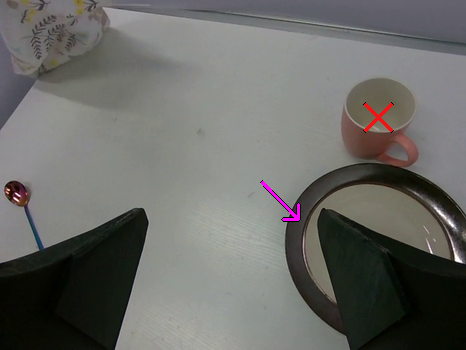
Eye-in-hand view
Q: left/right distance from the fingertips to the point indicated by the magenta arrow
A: Right 3.6 inches
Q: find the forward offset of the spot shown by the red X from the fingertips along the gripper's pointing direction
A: About 9.4 inches
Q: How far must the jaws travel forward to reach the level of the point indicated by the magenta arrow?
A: About 5.1 inches
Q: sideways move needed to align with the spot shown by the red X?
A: Right 8.0 inches
